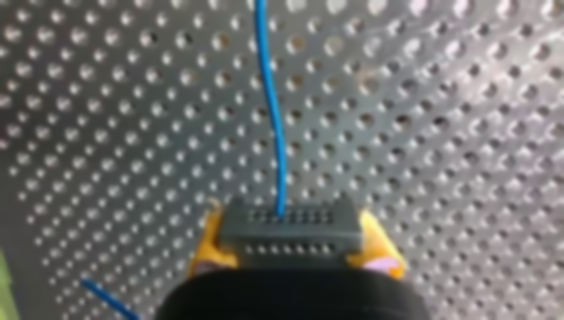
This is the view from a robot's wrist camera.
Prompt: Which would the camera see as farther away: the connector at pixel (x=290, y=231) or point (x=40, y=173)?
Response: The farther one is point (x=40, y=173).

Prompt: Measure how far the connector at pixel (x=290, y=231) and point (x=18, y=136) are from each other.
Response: roughly 0.227 m

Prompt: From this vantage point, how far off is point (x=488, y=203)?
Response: Its depth is about 0.241 m.

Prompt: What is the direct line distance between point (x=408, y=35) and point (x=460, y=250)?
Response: Approximately 0.143 m.

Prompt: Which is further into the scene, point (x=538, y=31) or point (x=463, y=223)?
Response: That's point (x=463, y=223).

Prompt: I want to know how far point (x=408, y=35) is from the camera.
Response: Its depth is about 0.202 m.

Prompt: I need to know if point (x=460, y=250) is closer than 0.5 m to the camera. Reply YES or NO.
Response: YES

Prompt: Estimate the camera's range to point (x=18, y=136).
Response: It's 0.260 m away.

